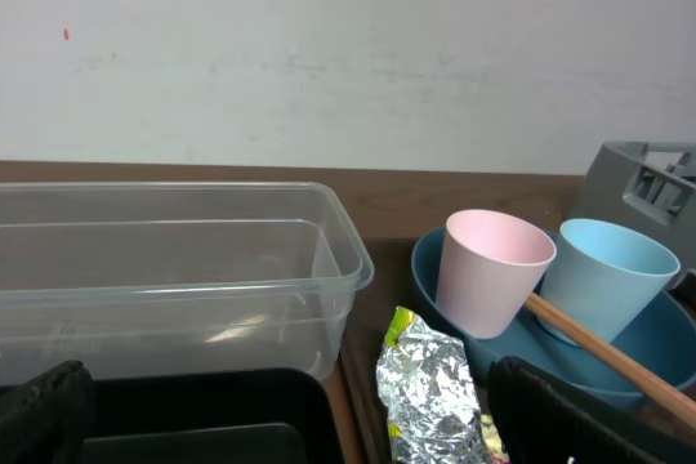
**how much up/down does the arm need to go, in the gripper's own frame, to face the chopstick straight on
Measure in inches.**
Down by 4.3 inches.

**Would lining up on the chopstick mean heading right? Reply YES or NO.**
YES.

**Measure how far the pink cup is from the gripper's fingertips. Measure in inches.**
Approx. 9.6 inches.

